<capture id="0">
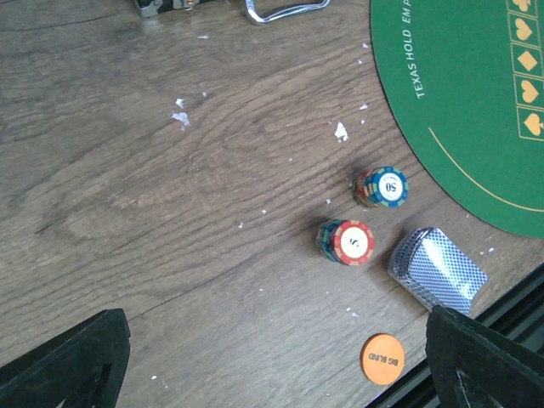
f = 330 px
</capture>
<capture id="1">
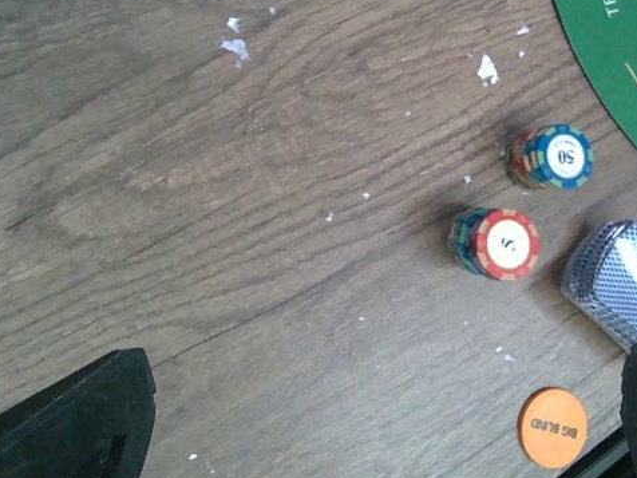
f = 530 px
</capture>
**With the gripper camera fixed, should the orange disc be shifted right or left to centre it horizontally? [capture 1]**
Left.

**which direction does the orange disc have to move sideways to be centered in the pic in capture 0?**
Left.

